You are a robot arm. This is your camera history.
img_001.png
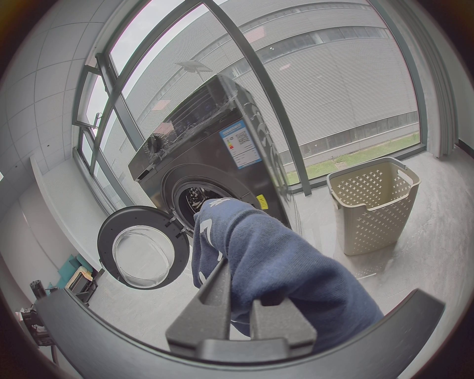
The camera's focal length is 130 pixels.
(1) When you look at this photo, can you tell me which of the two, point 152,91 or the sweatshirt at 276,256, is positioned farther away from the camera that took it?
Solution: Point 152,91.
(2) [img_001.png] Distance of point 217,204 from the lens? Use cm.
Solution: 11.3 centimetres.
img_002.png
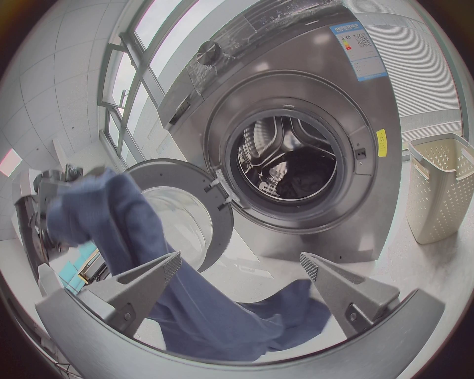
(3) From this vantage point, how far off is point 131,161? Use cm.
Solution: 252.4 centimetres.
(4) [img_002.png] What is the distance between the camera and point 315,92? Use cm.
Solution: 17.6 centimetres.
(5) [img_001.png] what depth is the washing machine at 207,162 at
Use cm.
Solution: 35.8 centimetres.
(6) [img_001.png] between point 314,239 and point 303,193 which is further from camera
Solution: Point 303,193.
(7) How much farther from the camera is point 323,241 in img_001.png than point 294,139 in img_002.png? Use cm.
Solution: 12.2 centimetres.
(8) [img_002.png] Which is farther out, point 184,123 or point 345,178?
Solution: Point 184,123.
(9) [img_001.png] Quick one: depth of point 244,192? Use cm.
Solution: 38.5 centimetres.
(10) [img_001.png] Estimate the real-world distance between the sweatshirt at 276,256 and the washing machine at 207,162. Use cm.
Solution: 33.5 centimetres.
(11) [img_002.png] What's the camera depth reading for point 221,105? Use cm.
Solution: 27.0 centimetres.
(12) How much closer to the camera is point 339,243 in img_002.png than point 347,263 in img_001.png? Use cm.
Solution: 10.0 centimetres.
